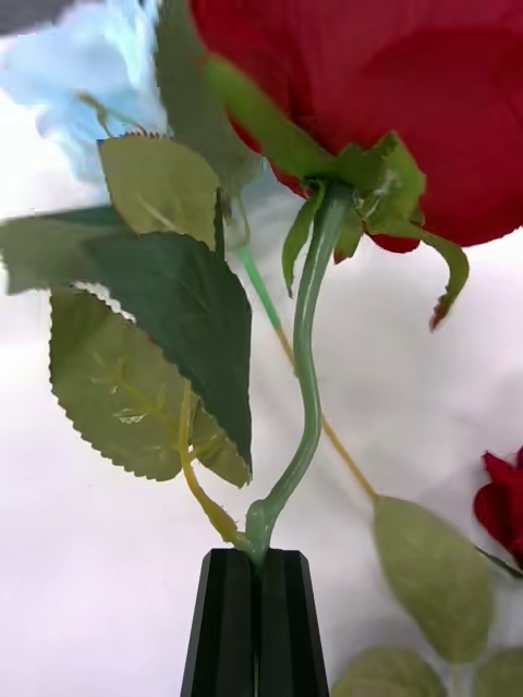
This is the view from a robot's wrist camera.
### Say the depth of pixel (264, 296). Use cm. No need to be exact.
23 centimeters

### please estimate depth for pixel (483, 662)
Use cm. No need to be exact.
18 centimeters

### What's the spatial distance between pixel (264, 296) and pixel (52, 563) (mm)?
162 millimeters

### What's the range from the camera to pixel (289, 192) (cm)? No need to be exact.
25 centimeters

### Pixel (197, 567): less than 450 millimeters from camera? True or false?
true

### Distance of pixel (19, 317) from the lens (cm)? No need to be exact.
22 centimeters

